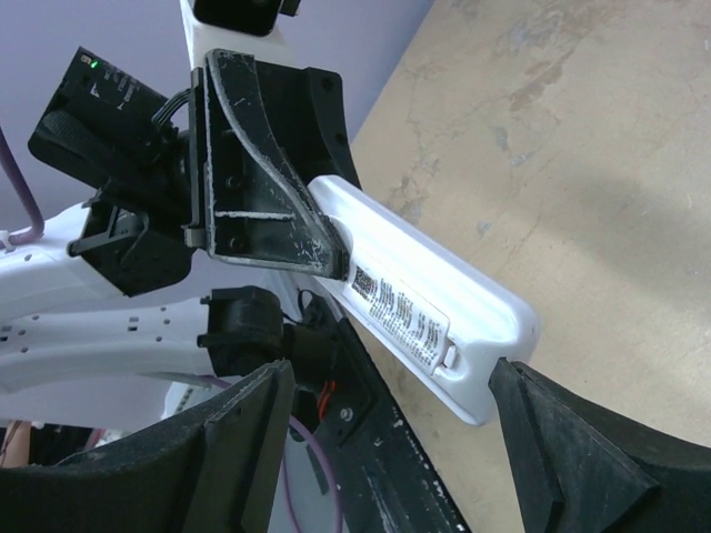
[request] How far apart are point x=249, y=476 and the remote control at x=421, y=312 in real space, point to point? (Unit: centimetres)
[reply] 8.3cm.
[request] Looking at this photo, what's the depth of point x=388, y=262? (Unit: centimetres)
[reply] 18.1cm.
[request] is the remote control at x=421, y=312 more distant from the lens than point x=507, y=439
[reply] Yes.
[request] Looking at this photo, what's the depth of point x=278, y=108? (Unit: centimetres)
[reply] 25.6cm.
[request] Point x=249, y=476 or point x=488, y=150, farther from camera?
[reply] Point x=488, y=150.
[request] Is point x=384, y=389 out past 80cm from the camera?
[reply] No.
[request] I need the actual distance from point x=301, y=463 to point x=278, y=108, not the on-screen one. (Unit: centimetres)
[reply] 41.4cm.
